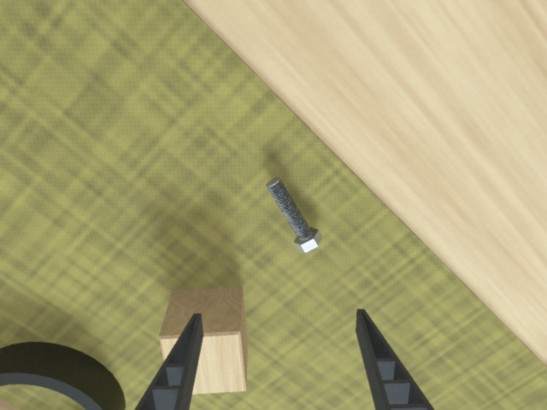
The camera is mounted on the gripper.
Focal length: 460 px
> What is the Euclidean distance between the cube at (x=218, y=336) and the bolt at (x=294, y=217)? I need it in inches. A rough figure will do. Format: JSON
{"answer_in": 3}
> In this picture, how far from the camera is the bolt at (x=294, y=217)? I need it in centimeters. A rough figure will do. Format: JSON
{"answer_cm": 22}
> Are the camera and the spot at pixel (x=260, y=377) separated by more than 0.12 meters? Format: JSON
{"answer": true}
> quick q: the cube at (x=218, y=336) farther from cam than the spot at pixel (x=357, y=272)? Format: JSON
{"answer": false}
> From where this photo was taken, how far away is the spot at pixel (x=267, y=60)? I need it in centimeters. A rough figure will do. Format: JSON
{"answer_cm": 20}
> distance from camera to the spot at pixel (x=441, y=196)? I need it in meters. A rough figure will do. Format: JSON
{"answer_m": 0.23}
